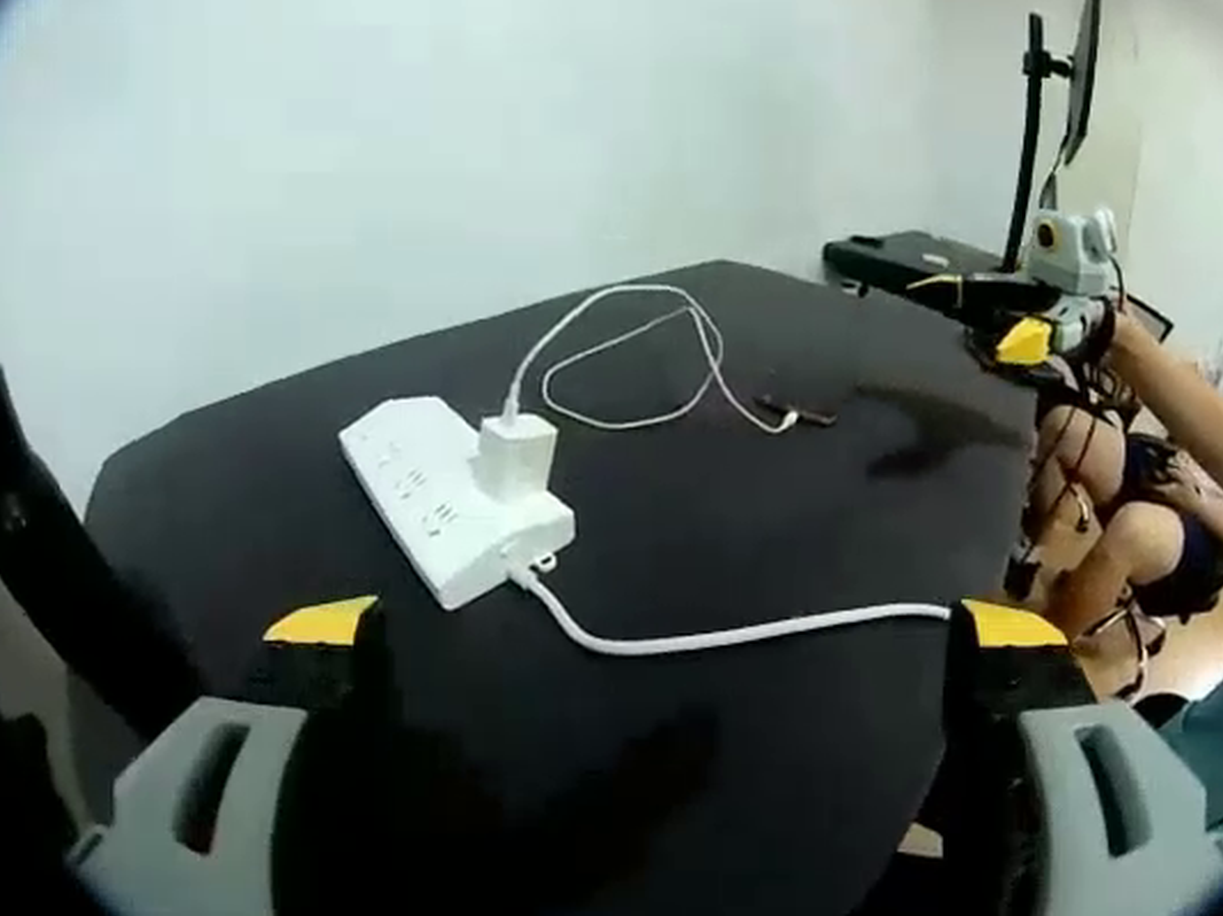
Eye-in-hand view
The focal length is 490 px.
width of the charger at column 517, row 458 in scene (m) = 0.05
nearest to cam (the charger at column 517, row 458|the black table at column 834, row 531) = charger
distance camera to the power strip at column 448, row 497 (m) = 0.28
